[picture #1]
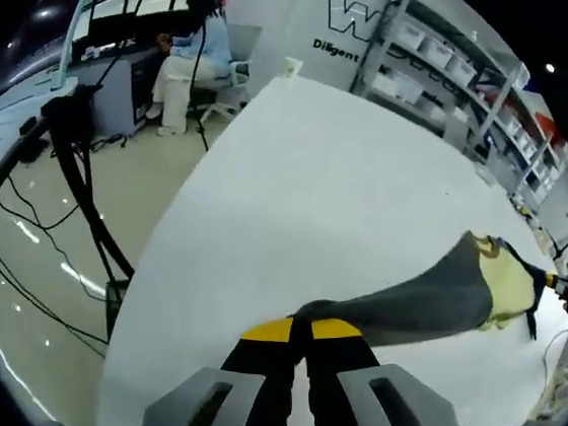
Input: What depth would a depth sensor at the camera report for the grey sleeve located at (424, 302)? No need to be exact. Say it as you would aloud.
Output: one hundred seventy millimetres
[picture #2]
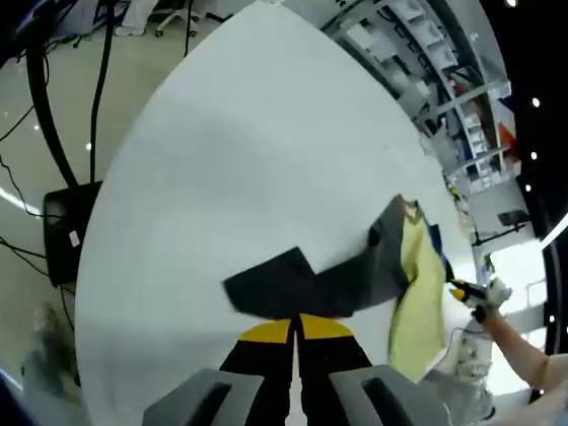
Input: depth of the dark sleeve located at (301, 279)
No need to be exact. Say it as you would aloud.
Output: two hundred one millimetres
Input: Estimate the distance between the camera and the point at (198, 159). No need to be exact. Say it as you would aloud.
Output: one hundred eighty-three millimetres
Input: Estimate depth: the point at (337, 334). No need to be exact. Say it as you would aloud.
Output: eighty-five millimetres
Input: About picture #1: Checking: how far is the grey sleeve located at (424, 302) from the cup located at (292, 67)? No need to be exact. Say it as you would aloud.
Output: seven hundred forty-seven millimetres
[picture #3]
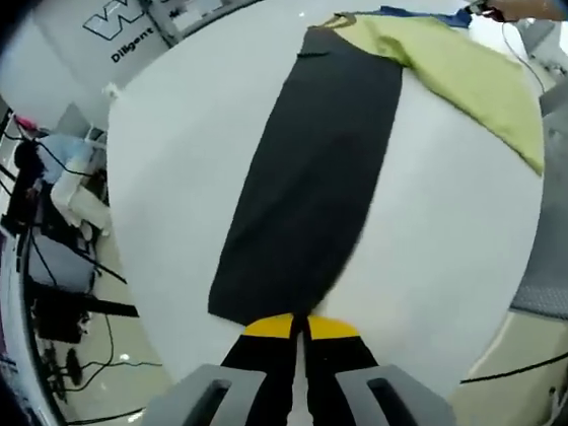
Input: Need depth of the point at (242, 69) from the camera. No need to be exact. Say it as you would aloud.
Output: two hundred eighty-four millimetres
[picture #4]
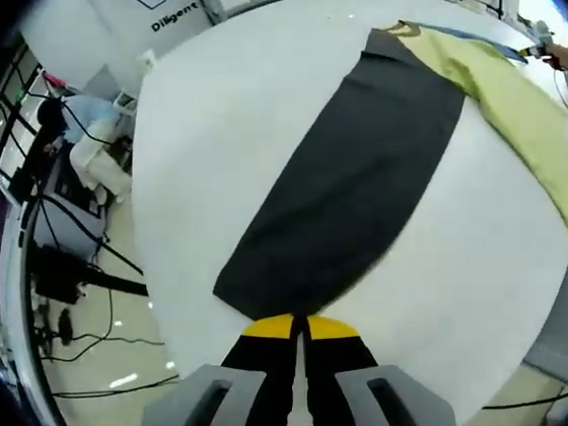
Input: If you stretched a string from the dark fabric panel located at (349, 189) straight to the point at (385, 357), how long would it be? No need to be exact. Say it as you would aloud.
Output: one hundred fifteen millimetres
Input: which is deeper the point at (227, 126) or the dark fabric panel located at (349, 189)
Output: the point at (227, 126)
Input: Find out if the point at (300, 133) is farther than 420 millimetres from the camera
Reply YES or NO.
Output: NO
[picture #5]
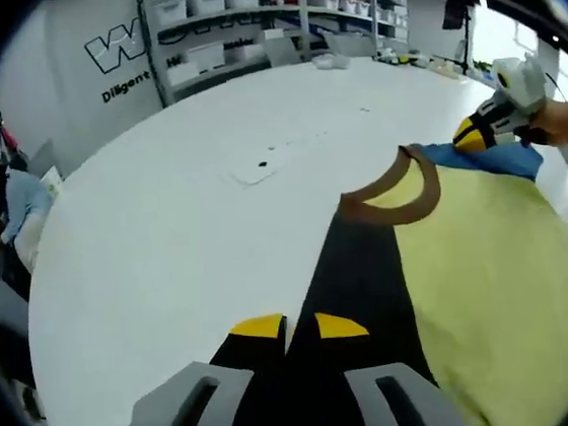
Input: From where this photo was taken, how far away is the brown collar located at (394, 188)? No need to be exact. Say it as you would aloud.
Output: one hundred ninety-one millimetres
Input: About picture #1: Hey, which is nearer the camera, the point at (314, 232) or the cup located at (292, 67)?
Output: the point at (314, 232)
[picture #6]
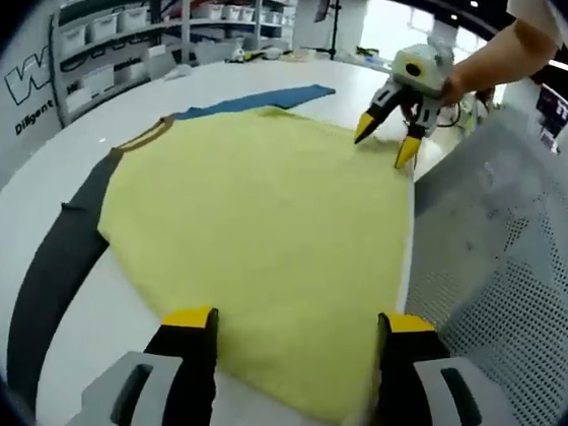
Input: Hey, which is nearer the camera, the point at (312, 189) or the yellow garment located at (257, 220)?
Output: the yellow garment located at (257, 220)
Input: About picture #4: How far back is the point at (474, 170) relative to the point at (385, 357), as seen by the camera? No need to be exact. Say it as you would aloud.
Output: twenty-eight millimetres
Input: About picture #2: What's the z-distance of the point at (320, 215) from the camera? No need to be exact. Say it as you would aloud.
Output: two hundred forty-five millimetres
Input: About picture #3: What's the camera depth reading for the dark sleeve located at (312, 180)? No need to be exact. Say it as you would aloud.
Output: one hundred fifty-five millimetres
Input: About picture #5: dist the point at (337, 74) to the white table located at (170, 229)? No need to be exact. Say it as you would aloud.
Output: six hundred sixty-five millimetres
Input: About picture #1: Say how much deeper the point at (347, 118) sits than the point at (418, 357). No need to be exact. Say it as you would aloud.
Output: three hundred sixty-five millimetres
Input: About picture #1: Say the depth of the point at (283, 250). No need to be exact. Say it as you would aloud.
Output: one hundred ninety-seven millimetres
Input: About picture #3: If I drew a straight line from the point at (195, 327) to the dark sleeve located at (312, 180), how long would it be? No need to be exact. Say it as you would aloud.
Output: one hundred forty-six millimetres
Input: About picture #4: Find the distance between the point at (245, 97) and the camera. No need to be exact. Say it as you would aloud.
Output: two hundred forty-one millimetres
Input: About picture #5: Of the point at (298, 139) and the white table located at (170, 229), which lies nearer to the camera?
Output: the white table located at (170, 229)
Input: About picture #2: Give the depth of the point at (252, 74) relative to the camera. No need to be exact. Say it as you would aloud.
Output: two hundred sixty-nine millimetres
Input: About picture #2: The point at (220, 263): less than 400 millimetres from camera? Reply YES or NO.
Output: YES
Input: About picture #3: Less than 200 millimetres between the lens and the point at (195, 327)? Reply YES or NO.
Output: YES
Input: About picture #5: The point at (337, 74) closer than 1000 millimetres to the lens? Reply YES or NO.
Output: YES
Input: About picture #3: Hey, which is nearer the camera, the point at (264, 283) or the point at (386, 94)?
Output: the point at (264, 283)
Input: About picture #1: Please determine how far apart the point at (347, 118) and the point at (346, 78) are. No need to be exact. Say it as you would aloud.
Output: two thousand eighty-three millimetres
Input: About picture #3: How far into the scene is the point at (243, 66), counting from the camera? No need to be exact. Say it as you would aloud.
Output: two hundred eighty-nine millimetres
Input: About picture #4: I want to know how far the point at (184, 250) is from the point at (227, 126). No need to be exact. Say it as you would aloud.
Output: one hundred forty-one millimetres
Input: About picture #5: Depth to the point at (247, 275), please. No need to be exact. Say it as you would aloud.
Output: one hundred fifty-four millimetres
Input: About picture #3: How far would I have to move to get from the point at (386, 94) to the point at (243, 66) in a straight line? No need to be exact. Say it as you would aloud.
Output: two hundred thirty-four millimetres
